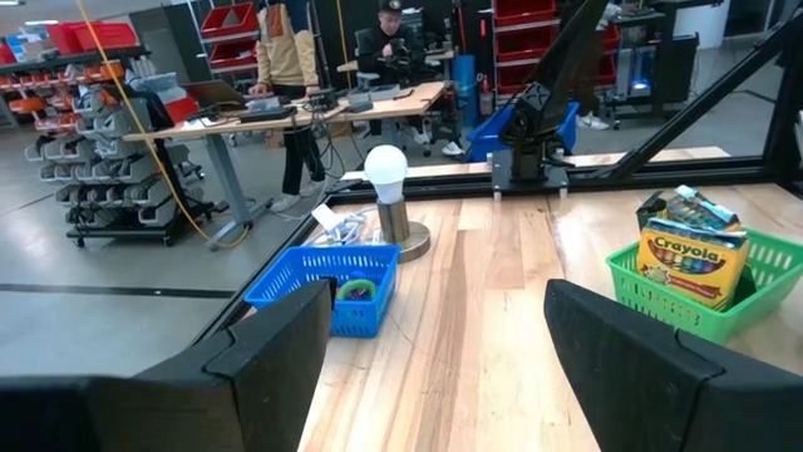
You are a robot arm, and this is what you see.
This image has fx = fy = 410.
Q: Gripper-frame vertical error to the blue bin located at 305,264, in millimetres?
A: 166 millimetres down
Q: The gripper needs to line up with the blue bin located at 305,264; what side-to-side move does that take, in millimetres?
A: 140 millimetres left
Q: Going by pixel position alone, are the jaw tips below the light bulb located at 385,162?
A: Yes
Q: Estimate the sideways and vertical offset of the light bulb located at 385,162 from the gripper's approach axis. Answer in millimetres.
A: 37 millimetres left, then 44 millimetres down
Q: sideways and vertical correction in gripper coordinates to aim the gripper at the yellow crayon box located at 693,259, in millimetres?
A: 233 millimetres right, then 84 millimetres down
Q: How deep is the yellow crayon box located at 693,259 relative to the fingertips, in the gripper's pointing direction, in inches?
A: Approximately 8.5 inches
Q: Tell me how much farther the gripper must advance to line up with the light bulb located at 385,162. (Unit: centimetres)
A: Approximately 43.5 centimetres
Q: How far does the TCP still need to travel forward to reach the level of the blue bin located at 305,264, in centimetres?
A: Approximately 38.2 centimetres
